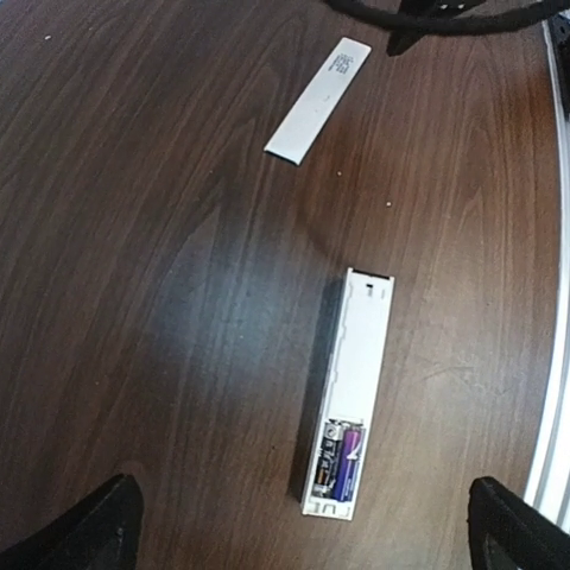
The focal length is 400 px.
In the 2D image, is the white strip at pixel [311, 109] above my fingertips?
yes
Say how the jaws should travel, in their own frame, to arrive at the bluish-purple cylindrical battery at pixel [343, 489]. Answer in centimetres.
right by 2.3 cm / down by 10.2 cm / forward by 8.5 cm
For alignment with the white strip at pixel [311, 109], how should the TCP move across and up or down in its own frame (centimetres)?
right by 0.5 cm / up by 10.1 cm
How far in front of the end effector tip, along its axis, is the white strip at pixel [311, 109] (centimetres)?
26.7 cm
